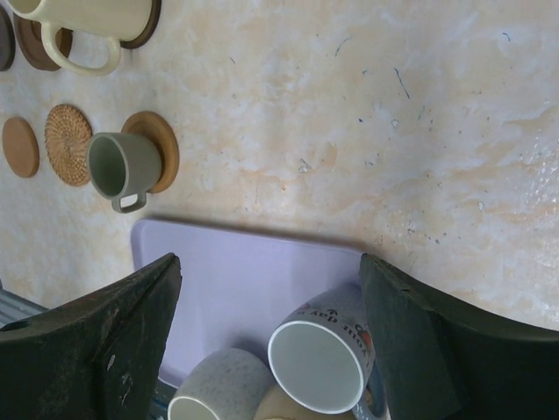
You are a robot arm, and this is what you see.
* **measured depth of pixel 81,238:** 49 centimetres
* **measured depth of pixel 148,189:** 37 centimetres
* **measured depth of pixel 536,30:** 21 centimetres
